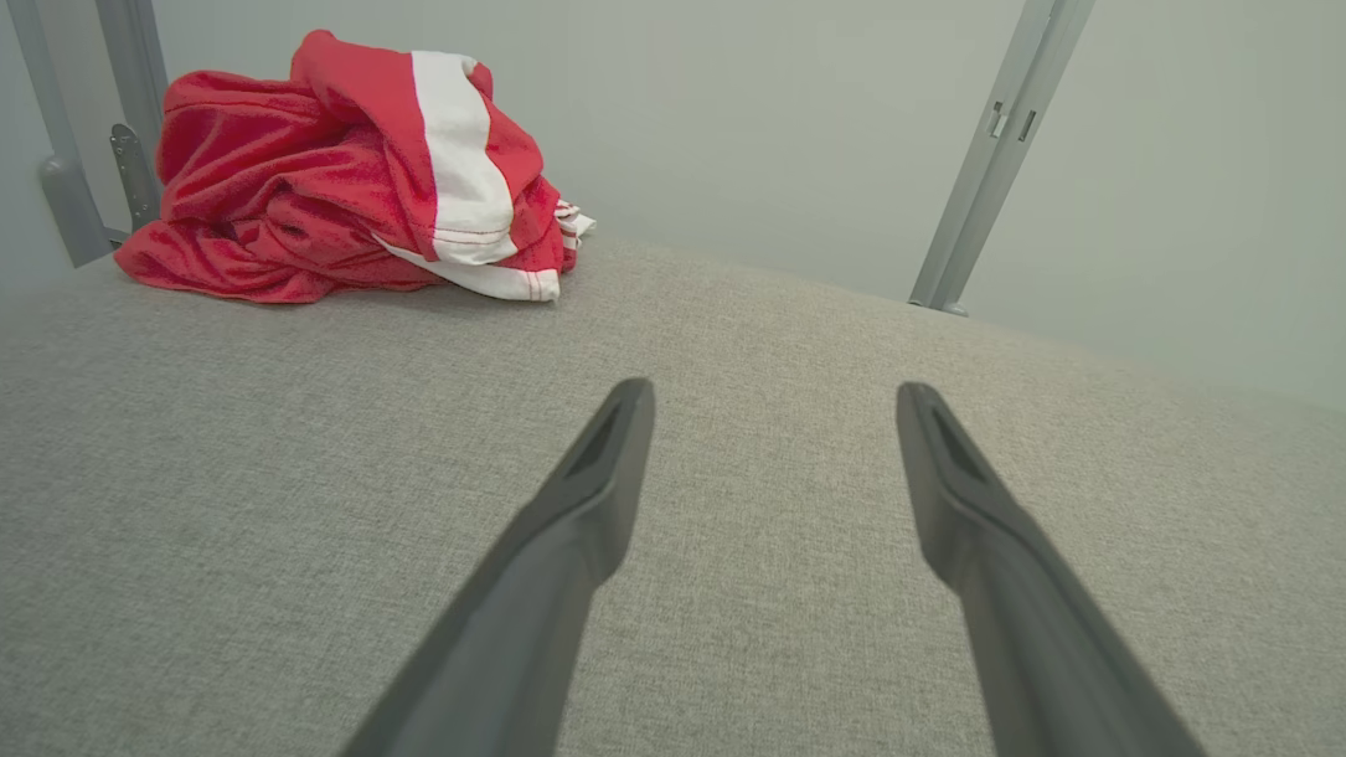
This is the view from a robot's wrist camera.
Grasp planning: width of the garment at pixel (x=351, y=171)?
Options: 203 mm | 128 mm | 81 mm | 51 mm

128 mm

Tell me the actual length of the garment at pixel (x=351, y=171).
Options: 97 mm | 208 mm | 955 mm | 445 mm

208 mm

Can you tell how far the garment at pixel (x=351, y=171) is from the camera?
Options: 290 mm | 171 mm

290 mm

